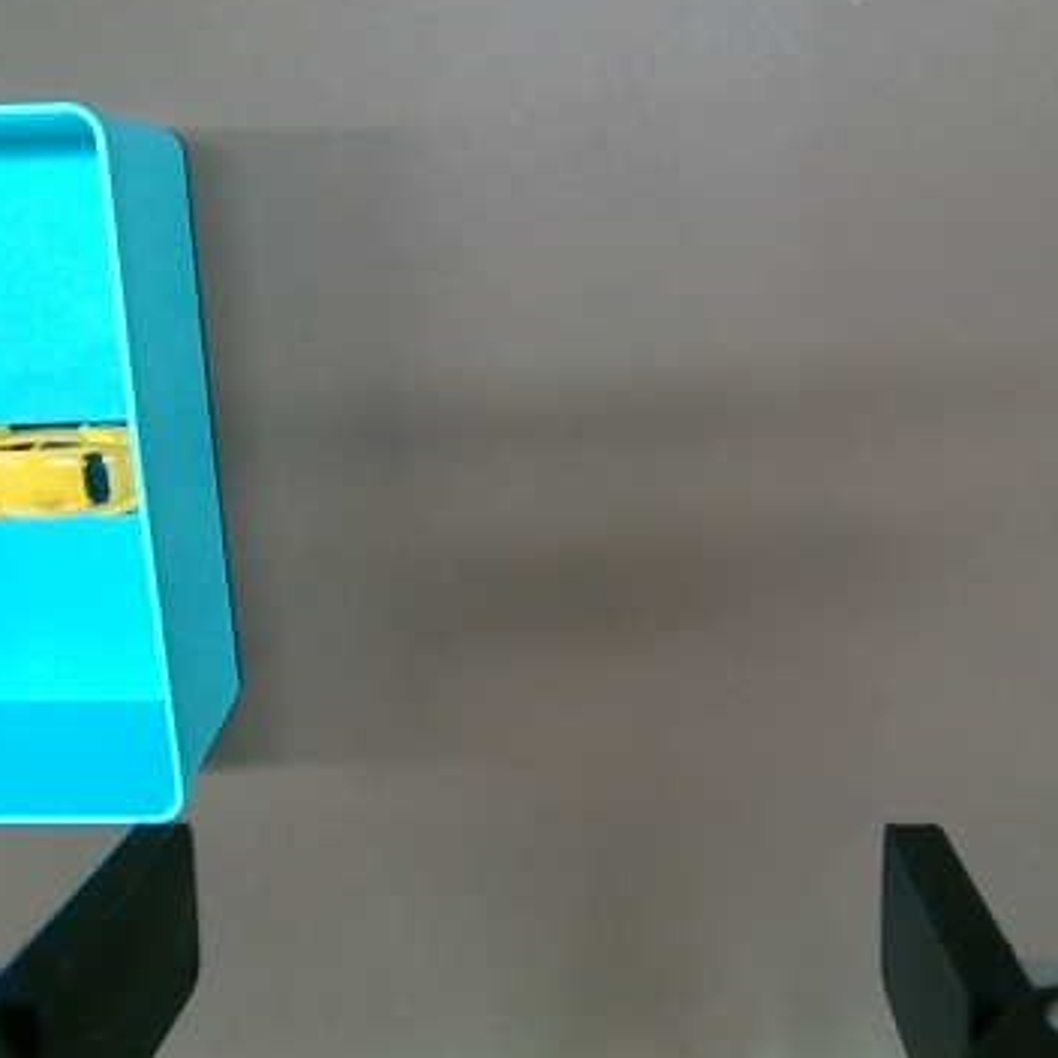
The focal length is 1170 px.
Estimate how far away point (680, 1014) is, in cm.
66.0
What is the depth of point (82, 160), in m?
0.560
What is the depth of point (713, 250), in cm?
55.8
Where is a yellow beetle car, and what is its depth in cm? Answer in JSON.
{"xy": [10, 467], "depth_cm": 55.6}
